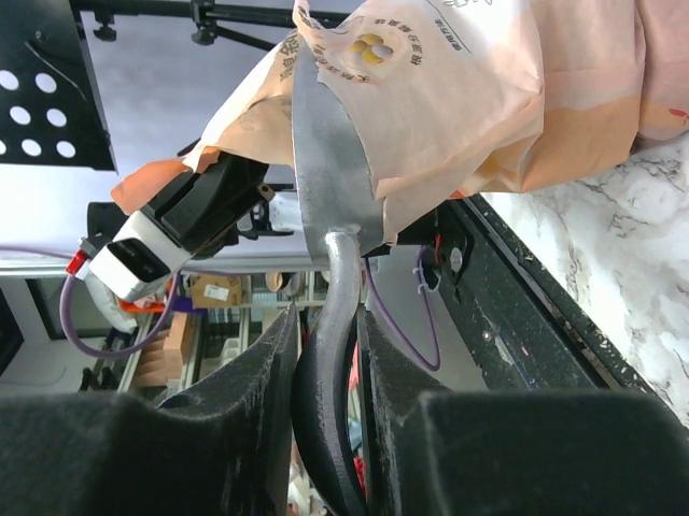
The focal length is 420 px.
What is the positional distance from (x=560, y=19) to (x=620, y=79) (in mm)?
40

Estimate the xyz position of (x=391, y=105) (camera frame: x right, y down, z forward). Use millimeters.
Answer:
(16, -56, 152)

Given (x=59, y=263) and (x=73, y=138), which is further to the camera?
(x=59, y=263)

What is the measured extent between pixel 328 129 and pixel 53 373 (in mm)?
3409

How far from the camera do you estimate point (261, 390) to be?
0.270ft

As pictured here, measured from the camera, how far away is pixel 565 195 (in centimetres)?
32.1

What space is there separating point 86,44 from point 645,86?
0.577 meters

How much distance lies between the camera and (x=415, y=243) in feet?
1.846

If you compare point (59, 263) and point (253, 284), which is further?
point (253, 284)

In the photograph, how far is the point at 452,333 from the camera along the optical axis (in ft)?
1.752

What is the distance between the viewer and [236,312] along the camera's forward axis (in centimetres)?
290.2

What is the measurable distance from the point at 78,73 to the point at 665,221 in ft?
2.009

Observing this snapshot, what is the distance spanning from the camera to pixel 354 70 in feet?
0.503

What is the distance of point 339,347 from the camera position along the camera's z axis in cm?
12.5

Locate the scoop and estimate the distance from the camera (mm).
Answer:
(328, 161), 148 mm

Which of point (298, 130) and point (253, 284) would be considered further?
point (253, 284)

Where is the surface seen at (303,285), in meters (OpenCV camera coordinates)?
(-0.279, 0.158, 2.668)

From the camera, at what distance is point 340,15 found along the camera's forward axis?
0.552 metres
